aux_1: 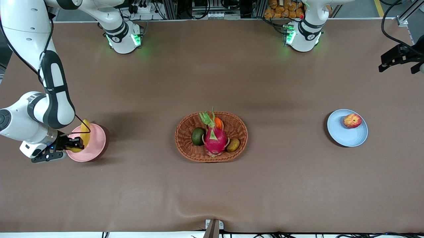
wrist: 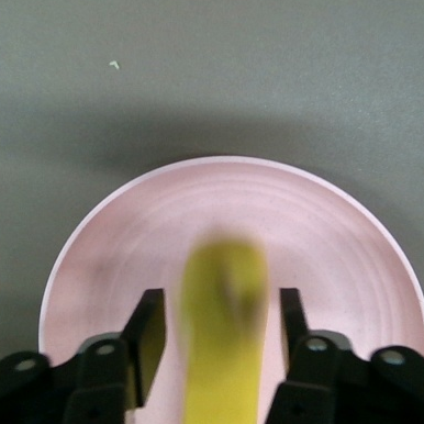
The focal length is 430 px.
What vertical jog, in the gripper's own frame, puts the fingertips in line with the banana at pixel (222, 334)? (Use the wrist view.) 1.0 inches down.
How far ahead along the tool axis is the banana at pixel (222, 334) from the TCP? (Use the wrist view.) 1.5 inches.
